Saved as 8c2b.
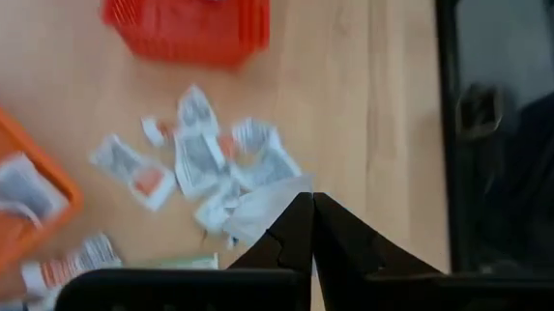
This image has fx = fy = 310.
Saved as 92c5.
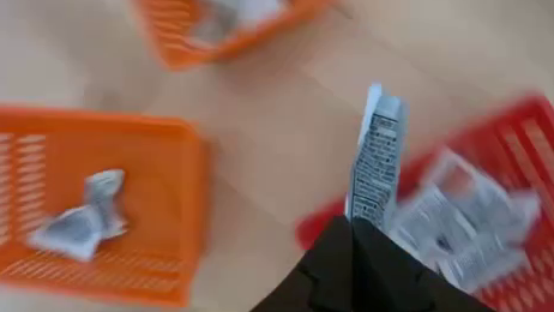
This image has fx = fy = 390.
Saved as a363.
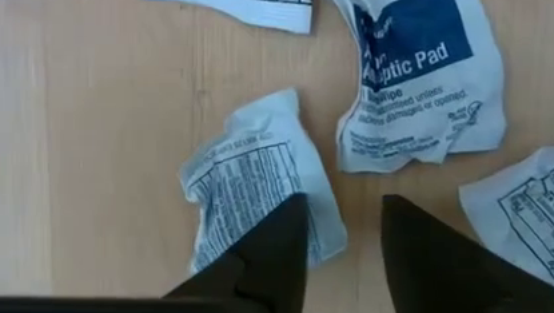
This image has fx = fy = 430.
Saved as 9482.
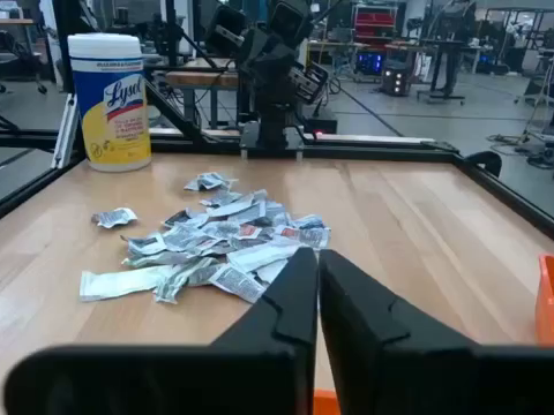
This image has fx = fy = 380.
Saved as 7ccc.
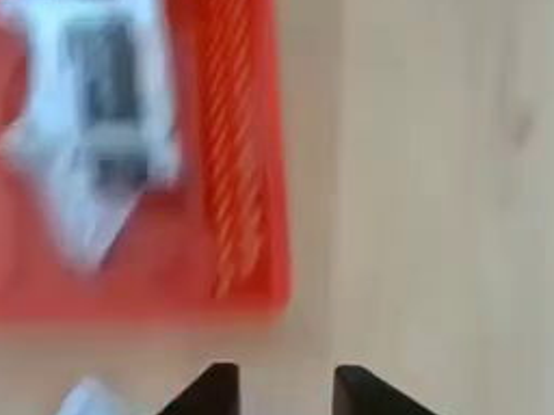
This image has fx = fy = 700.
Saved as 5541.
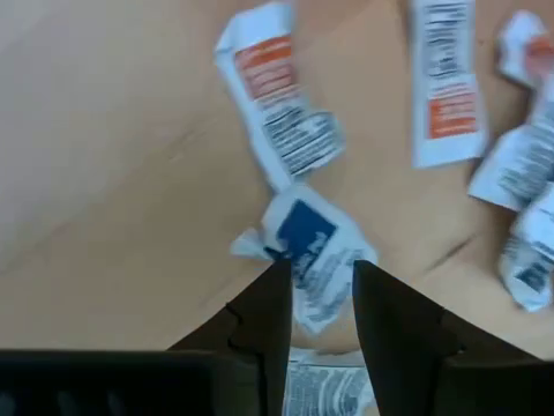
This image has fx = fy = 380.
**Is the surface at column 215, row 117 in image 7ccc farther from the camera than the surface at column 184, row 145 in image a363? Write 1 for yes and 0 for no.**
1

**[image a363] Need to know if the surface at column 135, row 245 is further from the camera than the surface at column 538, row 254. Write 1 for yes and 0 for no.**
1

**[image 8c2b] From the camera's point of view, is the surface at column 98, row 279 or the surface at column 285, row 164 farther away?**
the surface at column 285, row 164

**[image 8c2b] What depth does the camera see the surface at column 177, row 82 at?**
26.3 centimetres

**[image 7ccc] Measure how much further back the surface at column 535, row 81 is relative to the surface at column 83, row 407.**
7.9 centimetres

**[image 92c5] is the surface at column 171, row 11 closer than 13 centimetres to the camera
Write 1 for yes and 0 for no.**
0

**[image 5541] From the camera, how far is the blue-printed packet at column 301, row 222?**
12.7 centimetres

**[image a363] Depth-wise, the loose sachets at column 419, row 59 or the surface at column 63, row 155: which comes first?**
the loose sachets at column 419, row 59

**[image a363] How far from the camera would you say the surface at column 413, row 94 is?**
9.8 centimetres

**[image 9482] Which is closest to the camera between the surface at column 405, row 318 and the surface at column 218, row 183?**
the surface at column 405, row 318

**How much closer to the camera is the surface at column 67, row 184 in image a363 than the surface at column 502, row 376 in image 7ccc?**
9.8 centimetres

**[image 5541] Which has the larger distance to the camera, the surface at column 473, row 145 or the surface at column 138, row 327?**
the surface at column 473, row 145

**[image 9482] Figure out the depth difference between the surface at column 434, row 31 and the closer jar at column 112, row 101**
376.0 centimetres

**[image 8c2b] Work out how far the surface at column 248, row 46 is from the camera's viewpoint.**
24.1 centimetres

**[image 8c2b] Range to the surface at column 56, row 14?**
25.2 centimetres

